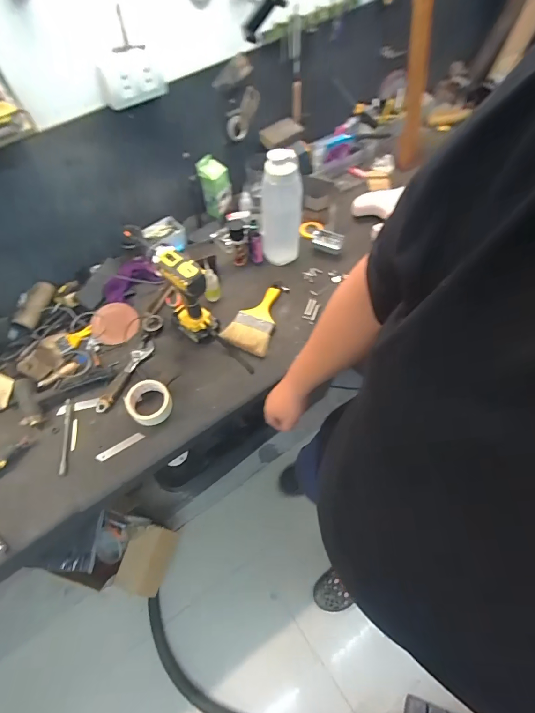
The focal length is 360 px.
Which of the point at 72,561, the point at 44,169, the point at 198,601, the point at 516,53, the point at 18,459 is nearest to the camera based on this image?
the point at 18,459

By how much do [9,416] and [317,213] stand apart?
95.4cm

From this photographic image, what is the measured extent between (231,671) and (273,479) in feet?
2.182

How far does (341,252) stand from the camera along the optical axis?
1.030 meters

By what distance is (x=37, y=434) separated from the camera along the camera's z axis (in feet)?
2.459

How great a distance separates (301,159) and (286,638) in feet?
5.031

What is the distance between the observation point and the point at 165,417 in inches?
30.59

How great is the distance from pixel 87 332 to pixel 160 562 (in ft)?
2.635

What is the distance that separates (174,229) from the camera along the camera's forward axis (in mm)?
1039

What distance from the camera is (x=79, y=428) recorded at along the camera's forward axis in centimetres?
76.2

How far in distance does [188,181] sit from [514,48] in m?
1.138

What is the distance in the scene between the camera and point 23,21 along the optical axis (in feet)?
2.224

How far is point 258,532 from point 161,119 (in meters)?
1.348

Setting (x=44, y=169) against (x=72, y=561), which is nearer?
(x=44, y=169)

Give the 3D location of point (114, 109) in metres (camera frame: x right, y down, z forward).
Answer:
(-0.335, -0.519, 0.826)

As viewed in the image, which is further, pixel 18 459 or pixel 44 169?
pixel 44 169

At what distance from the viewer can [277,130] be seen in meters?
1.104

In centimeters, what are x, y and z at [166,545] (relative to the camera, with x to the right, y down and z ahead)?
(-35.4, 65.6, 115.6)

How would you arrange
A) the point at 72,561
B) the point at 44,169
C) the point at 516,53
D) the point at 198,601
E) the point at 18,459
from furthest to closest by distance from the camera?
the point at 516,53, the point at 198,601, the point at 72,561, the point at 44,169, the point at 18,459

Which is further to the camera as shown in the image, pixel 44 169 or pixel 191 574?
pixel 191 574

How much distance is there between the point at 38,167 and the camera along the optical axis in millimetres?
827

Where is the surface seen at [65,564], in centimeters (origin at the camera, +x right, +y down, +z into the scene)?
(-62.2, 64.0, 100.5)

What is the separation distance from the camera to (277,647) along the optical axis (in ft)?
3.734
